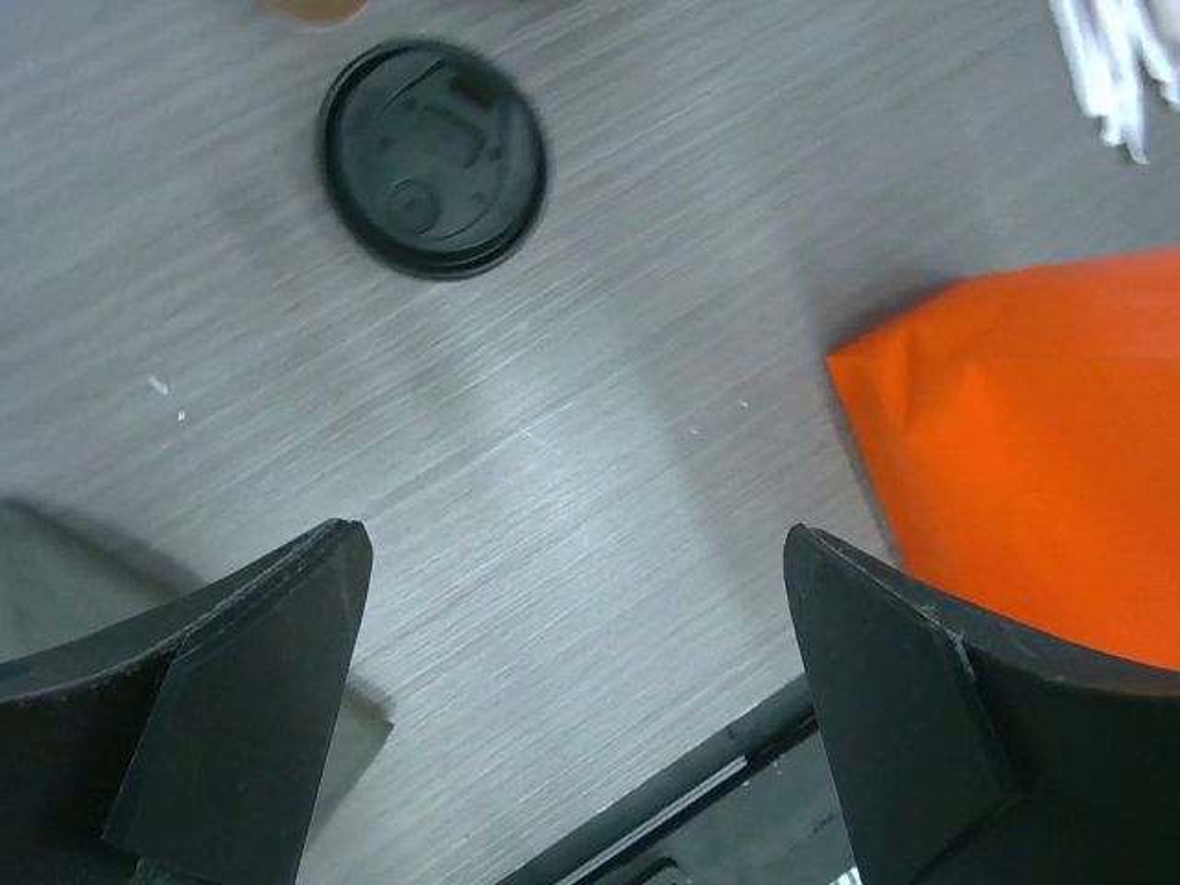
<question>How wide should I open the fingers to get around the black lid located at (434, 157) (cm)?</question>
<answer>8.7 centimetres</answer>
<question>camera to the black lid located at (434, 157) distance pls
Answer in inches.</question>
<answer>10.4 inches</answer>
